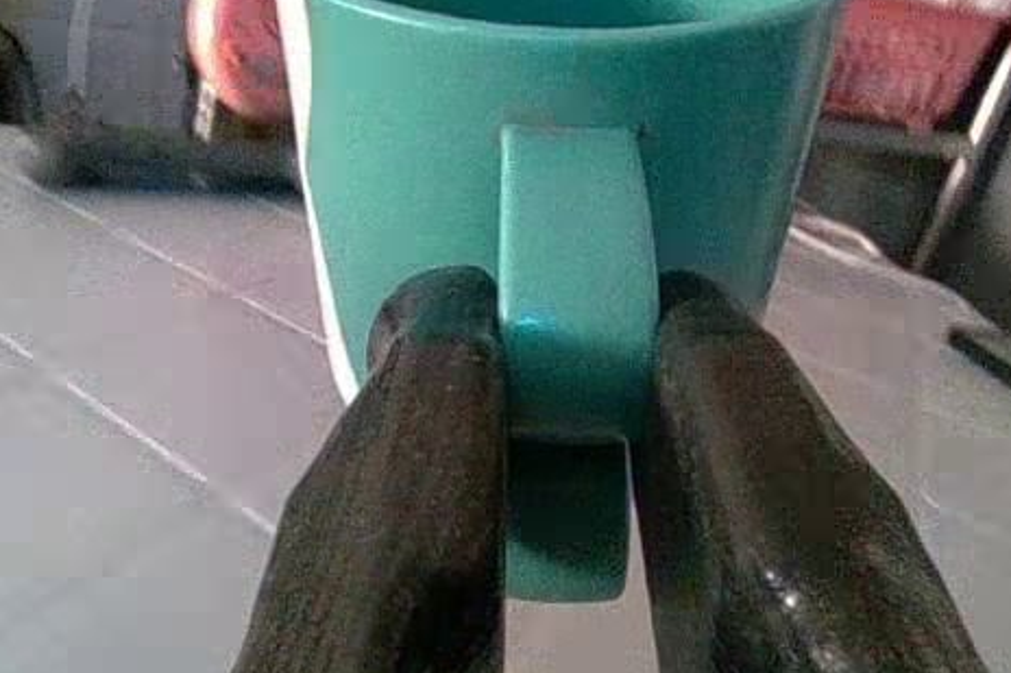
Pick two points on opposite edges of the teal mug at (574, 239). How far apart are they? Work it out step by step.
True size ≈ 6.8 cm
Edges: (315, 236), (781, 242)
Apparent size = sqrt((781 - 315)^2 + (242 - 236)^2) = 466 px
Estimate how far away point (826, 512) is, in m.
0.06
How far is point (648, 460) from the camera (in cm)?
7.8
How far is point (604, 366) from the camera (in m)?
0.08
